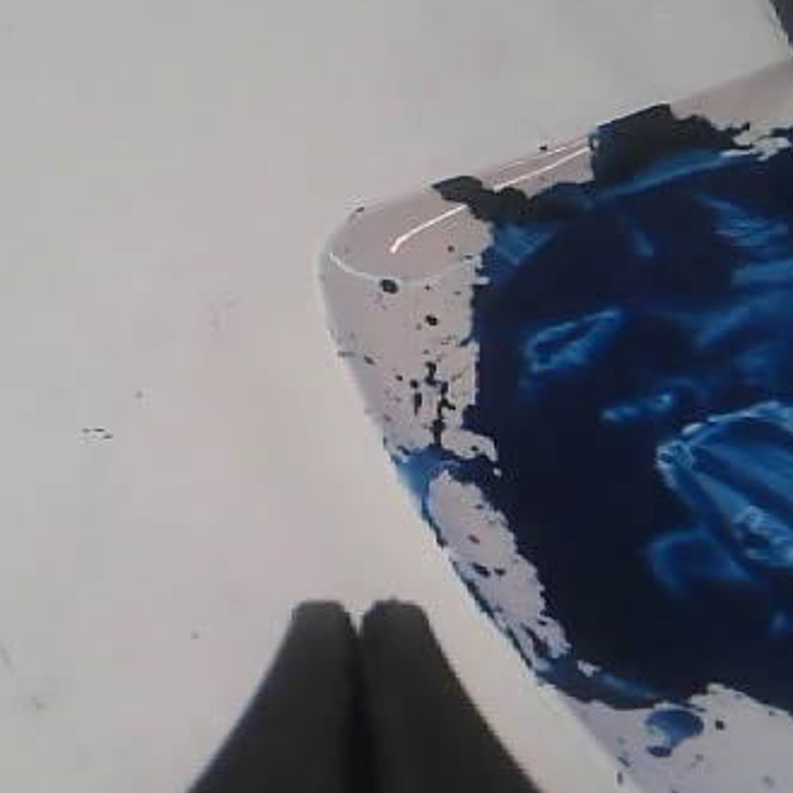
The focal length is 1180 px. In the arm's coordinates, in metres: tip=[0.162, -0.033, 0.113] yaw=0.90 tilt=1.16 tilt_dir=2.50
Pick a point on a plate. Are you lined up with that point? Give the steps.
Plate: at (406, 237)
Going straight down, the gripper lands: below the image
Gap right in the image ≈ 0.010 m
Gap up in the image ≈ 0.183 m
Image right, in the arm's axes = (cos(yaw), sin(yaw)) = (cos(0.90), sin(0.90)) = (0.622, 0.783)
Image up, in the arm's axes = (-sin(yaw), cos(yaw)) = (-0.783, 0.622)
Move = gap right × image right + gap up × image up = 0.010 × (0.622, 0.783) + 0.183 × (-0.783, 0.622) = (-0.137, 0.122) m
Target = tip + move = (0.162, -0.033) + (-0.137, 0.122) = (0.025, 0.089) m
Distance to move = √((-0.137)² + 0.122²) = 0.183 m
Lined up (within 0.02 m)? 0.183 ≥ 0.02, so no
